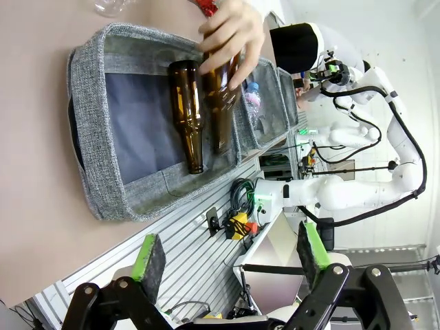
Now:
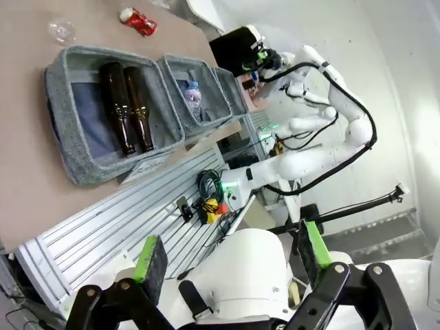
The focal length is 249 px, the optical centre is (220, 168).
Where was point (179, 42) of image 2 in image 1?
hidden
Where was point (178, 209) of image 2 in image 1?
[206, 221]
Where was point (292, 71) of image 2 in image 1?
[358, 92]
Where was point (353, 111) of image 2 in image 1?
[410, 153]
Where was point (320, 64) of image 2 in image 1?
[388, 93]
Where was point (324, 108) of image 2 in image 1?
[367, 127]
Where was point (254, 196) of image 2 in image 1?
[282, 210]
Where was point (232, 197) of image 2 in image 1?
[261, 211]
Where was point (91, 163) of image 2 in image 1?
[125, 212]
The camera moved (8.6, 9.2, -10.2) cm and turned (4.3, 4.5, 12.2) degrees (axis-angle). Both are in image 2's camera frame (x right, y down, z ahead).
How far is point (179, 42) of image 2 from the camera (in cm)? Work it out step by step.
Match in image 1: hidden, so can't triangulate
Depth by eye ≈ 90.2 cm
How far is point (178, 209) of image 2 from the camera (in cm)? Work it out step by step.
Match in image 1: (206, 221)
Lens distortion: small
With the camera's turn undone = (206, 221) rotated by (-4.3, -4.5, -12.2) degrees = (200, 245)
Shift in y = 245 - 209 = 36 px
Pixels from centre = 245 - 168 = 77 px
Depth = (focal length · move down - pixels from centre · move ahead) / shift = (249 · 9.2 - 77 · (-10.2)) / 36 = (2290.8 - (-785.4)) / 36 = 3076.2 / 36 = 85.4 cm
